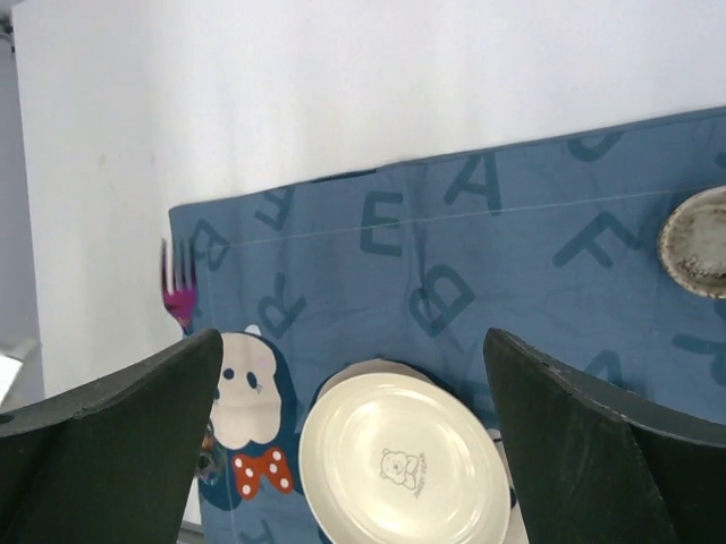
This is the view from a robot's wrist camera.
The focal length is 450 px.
> Estimate how far the fork seen at x=179, y=300 sits to the left or right of the gripper tips. (Unit: meters) Roughly is fine. Digits only. Count left as positive.
0.21
> Figure out the distance from the fingertips to the speckled cup seen at x=692, y=243. (Unit: meters) Roughly is fine. Digits only.
0.29
> Is the blue placemat seen at x=397, y=261 located on the left relative to the gripper in this image?
no
> How far ahead along the tool axis is the fork seen at x=179, y=300 from the TCP? (Unit: meters) Roughly is fine. Digits only.
0.24
> Report the distance the blue placemat seen at x=397, y=261 lies ahead of the fingertips along the gripper's heading. (Unit: meters) Roughly is fine. Digits only.
0.19
